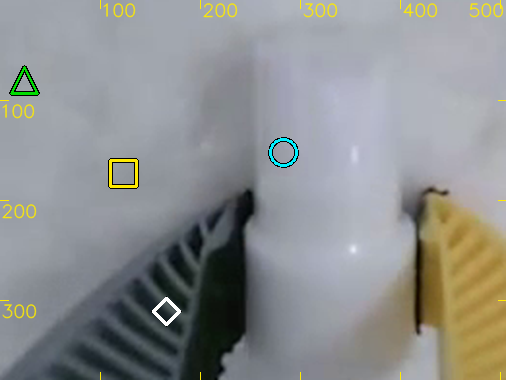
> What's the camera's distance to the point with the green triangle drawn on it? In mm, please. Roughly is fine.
Roughly 122 millimeters.
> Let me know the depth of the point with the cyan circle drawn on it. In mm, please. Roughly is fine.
It's roughly 112 millimeters from the lens.
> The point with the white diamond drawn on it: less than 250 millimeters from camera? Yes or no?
Yes
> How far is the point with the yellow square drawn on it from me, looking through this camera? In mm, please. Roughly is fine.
Approximately 126 millimeters.
